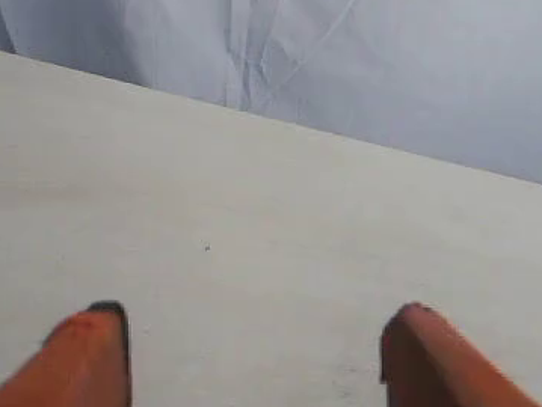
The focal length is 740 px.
### Say which is nearer to the lens: the spot at pixel column 501, row 53 or the spot at pixel column 27, row 82.
spot at pixel column 27, row 82

### camera distance: the spot at pixel column 494, row 83 less than the spot at pixel column 375, row 401? (Y/N)
N.

### What's the depth of the spot at pixel column 402, row 146 in this frame in cm?
87.7

### Between the spot at pixel column 27, row 82 and the spot at pixel column 20, row 0, what's the distance in cm?
21.7

### How much more depth does the spot at pixel column 20, row 0 have than the spot at pixel column 257, row 231 in cm?
25.9

